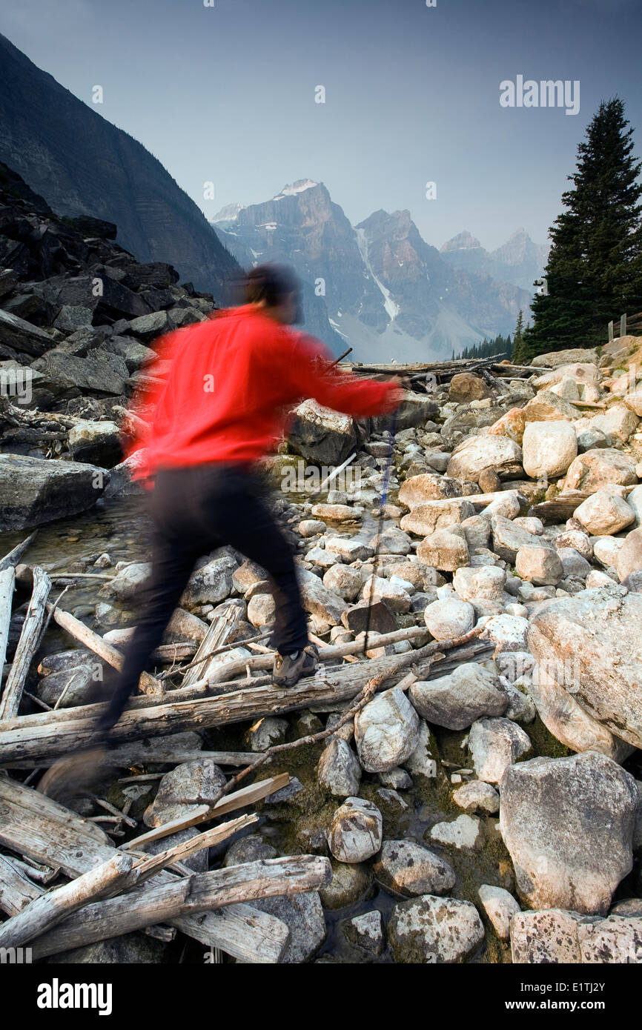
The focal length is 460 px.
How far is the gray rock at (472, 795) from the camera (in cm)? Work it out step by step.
Opposite edges: (451, 797), (499, 797)
Physical span ≈ 25.5 cm
Apparent span = 499 − 451 = 48 px
Depth = focal length × physical span / apparent span = 460 × 25.5 / 48 = 244.4 cm
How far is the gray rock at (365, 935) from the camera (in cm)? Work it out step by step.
Opposite edges: (373, 910), (373, 956)
Physical span ≈ 19.6 cm
Apparent span = 956 − 910 = 46 px
Depth = focal length × physical span / apparent span = 460 × 19.6 / 46 = 196.0 cm
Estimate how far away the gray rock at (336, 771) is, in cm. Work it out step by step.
Opposite edges: (339, 737), (339, 797)
Physical span ≈ 34.2 cm
Apparent span = 797 − 737 = 60 px
Depth = focal length × physical span / apparent span = 460 × 34.2 / 60 = 262.2 cm
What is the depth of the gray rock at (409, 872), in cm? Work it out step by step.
Opposite edges: (377, 856), (453, 887)
Physical span ≈ 38.2 cm
Apparent span = √((453 − 377)² + (887 − 856)²) = 82 px
Depth = focal length × physical span / apparent span = 460 × 38.2 / 82 = 214.3 cm
